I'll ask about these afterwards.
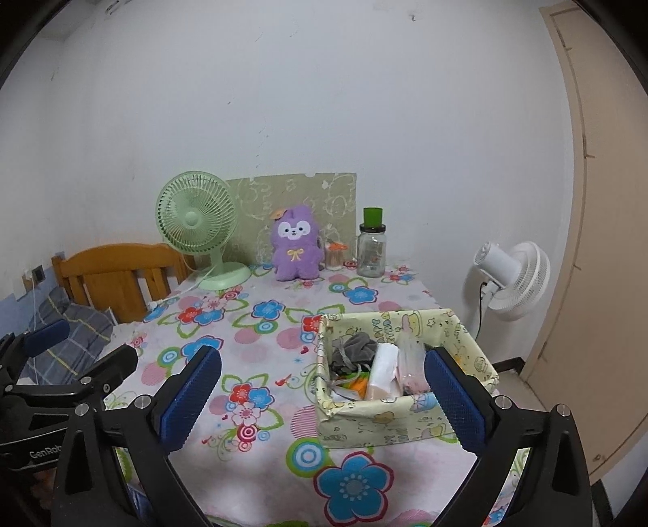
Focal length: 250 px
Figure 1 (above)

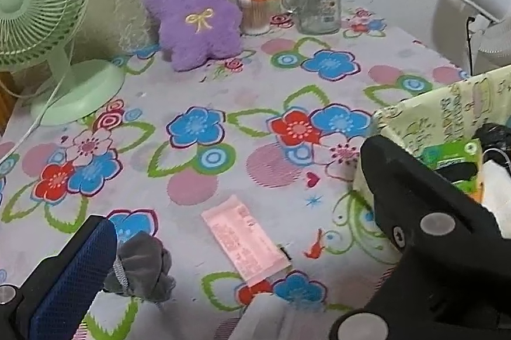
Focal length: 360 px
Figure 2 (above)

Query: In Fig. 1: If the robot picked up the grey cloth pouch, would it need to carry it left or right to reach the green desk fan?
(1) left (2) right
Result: (1) left
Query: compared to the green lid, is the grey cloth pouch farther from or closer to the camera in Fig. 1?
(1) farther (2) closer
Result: (2) closer
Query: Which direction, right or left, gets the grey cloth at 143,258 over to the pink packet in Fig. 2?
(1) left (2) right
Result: (2) right
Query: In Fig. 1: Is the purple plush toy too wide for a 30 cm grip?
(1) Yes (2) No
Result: (2) No
